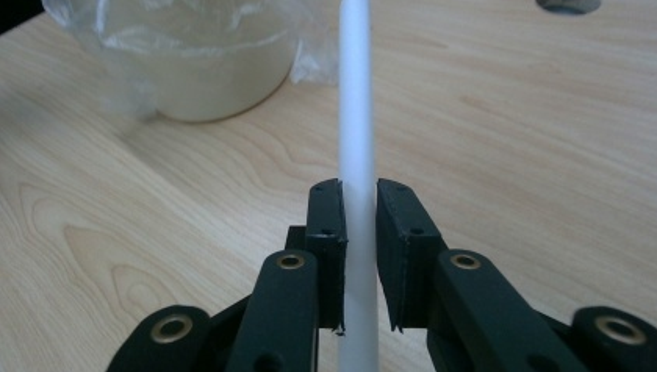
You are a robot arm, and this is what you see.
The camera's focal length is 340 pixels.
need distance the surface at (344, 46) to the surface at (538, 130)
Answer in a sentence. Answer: It's about 16.9 cm.
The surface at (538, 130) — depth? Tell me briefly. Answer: Approximately 21.5 cm.
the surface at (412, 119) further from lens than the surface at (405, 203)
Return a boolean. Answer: True
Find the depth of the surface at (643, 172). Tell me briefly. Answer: Looks like 18.7 cm.
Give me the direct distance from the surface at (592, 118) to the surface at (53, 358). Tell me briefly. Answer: approx 33.9 cm
